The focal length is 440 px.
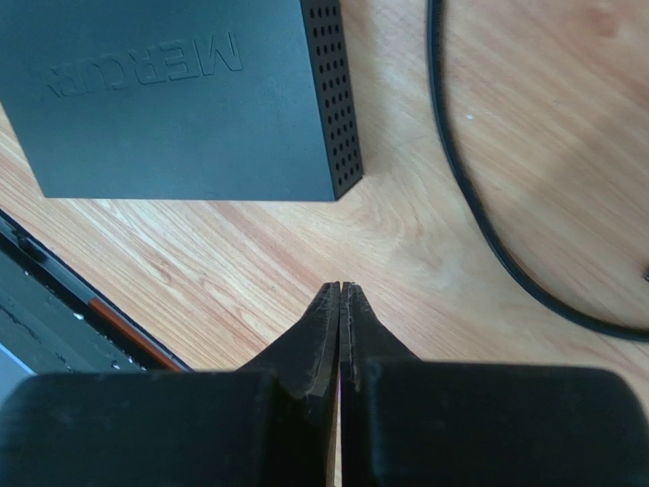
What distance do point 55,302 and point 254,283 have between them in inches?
7.32

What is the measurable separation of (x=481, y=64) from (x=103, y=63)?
0.13 meters

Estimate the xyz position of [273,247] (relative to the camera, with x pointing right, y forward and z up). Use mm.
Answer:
(-23, 198, -2)

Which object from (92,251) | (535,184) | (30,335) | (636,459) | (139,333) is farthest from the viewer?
(30,335)

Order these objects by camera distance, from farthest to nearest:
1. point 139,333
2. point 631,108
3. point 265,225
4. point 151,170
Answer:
point 139,333 > point 265,225 > point 151,170 > point 631,108

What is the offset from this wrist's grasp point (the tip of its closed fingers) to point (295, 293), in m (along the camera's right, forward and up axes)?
(-0.018, 0.056, -0.007)

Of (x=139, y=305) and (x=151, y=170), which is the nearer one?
(x=151, y=170)

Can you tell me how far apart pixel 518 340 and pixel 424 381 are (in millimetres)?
148

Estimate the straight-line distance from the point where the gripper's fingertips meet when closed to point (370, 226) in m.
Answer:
0.03

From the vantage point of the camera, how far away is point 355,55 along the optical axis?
5.60 inches

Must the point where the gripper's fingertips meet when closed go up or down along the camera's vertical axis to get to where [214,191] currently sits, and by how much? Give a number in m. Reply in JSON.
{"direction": "up", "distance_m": 0.036}

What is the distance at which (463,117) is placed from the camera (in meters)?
0.14

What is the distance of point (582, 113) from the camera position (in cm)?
12.1

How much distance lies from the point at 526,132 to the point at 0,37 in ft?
0.66

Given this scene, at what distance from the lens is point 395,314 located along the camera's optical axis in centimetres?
18.4

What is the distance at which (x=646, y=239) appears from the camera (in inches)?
5.03

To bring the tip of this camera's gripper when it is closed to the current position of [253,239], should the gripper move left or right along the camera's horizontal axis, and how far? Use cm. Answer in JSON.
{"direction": "left", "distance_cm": 3.7}

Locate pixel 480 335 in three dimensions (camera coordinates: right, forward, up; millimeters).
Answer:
(62, 170, -36)

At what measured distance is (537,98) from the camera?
12.4 cm

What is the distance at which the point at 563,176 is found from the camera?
13.1 cm

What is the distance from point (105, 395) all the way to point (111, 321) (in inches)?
11.93

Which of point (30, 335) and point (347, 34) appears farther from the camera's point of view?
point (30, 335)

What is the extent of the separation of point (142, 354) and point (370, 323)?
0.804ft

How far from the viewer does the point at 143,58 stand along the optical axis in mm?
149

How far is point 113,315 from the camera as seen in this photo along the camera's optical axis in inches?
11.74

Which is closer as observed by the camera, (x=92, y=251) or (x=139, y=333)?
(x=92, y=251)

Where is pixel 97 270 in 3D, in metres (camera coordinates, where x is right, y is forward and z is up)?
(-0.140, 0.272, -0.016)
